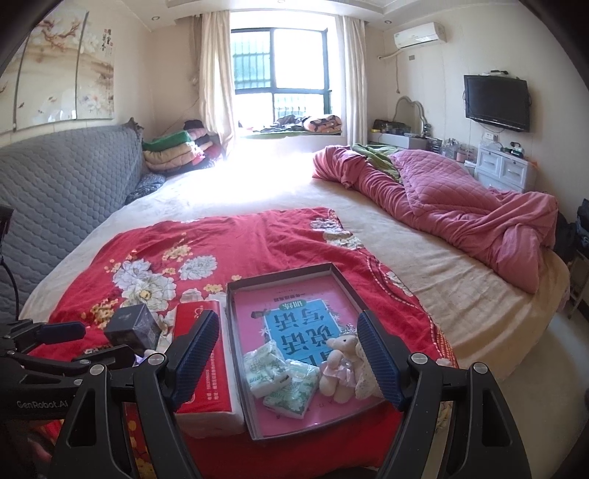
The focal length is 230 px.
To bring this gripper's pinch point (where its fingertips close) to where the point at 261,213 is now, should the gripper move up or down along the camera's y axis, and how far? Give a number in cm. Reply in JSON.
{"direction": "up", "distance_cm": 17.7}

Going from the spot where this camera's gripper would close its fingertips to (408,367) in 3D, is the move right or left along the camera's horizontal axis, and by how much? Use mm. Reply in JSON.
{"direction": "right", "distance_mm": 43}

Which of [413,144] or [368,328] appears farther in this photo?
[413,144]

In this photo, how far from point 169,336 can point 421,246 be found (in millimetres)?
658

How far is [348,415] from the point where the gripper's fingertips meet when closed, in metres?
0.186

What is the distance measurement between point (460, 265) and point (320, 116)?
9.884 ft

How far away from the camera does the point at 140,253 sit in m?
0.607

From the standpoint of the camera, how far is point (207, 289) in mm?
458

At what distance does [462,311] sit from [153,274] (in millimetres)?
729

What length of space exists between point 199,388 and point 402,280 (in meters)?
0.439

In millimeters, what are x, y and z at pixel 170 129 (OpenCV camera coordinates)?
(-1478, -1519, 2230)

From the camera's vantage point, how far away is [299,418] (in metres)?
0.224

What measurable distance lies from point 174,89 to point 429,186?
2981 millimetres

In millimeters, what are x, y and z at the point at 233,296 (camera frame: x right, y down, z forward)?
(-110, 86, 428)

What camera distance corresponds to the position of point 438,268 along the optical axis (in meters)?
0.484

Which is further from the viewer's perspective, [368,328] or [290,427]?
[290,427]

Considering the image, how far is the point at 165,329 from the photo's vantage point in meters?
0.366

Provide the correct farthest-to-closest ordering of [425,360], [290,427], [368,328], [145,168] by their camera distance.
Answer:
[145,168] → [290,427] → [368,328] → [425,360]

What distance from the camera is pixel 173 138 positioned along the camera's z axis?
1.641 metres

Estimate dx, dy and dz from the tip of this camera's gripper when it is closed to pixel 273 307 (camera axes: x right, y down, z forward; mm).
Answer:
(-32, 65, 283)

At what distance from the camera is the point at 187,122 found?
226.8 cm

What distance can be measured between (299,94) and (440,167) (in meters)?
3.211

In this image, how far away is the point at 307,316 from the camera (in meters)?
0.391

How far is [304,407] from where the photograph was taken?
8.98 inches

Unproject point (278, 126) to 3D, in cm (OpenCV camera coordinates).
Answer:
(-18.0, -185.8, 300.7)

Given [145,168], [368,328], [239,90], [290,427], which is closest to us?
[368,328]

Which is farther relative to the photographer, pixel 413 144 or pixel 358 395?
pixel 413 144
